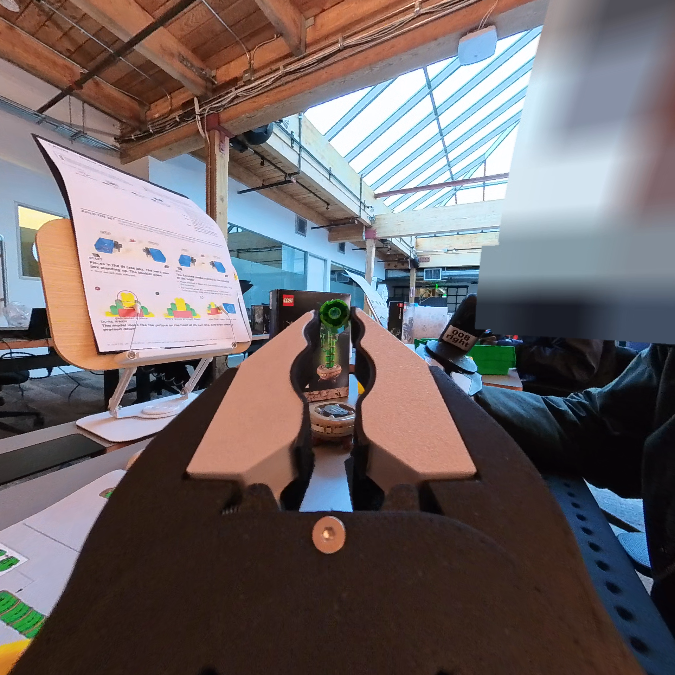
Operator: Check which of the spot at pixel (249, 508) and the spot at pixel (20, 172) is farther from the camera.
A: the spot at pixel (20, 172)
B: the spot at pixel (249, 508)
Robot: A: the spot at pixel (20, 172)
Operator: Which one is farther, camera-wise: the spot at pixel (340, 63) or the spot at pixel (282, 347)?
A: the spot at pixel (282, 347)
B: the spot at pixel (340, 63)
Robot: B: the spot at pixel (340, 63)
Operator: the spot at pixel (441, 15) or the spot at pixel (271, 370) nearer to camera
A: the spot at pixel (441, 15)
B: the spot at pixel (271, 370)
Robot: B: the spot at pixel (271, 370)
